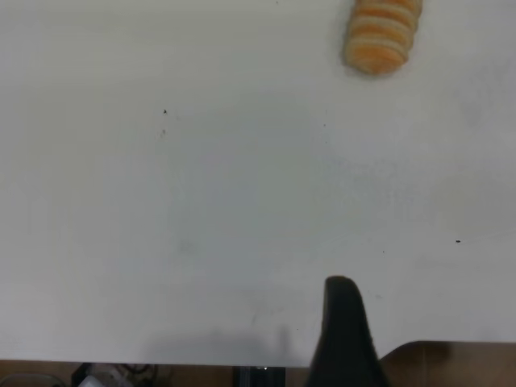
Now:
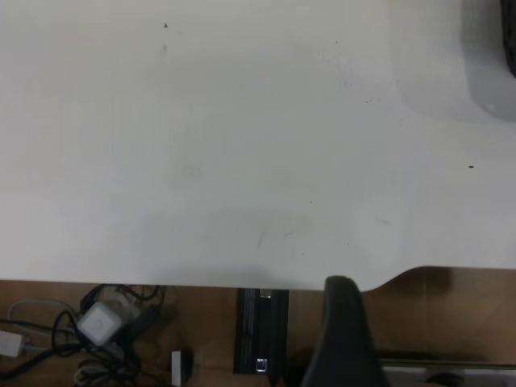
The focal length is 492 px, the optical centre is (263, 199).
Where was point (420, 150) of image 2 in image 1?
[408, 225]
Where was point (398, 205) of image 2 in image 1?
[389, 279]
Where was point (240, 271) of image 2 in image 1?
[235, 348]
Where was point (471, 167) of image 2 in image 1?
[457, 241]
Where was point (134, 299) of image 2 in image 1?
[126, 372]
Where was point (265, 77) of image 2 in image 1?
[258, 158]
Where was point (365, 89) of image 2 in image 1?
[353, 168]
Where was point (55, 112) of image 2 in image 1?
[57, 193]
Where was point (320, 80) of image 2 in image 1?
[310, 160]
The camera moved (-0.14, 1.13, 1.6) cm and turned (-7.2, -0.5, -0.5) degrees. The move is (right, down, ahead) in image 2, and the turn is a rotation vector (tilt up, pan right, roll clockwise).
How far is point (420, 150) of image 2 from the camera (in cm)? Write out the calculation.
Same point in image 1: (408, 225)
Lens distortion: small
Without the rotation = (408, 225) rotated by (7.2, 0.5, 0.5) degrees = (413, 164)
Shift in y = 164 - 150 = 14 px
Pixels from centre = 164 - 199 = -35 px
Depth = (focal length · move down - pixels from centre · move ahead) / shift = (492 · 1.13 - (-35) · 1.6) / 14 = (555.96 - (-56)) / 14 = 611.96 / 14 = 43.7 cm
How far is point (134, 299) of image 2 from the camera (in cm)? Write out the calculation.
Same point in image 1: (126, 372)
Lens distortion: small
Without the rotation = (126, 372) rotated by (7.2, 0.5, 0.5) degrees = (134, 304)
Shift in y = 304 - 299 = 5 px, too small to triangulate
Depth ≈ 118.8 cm
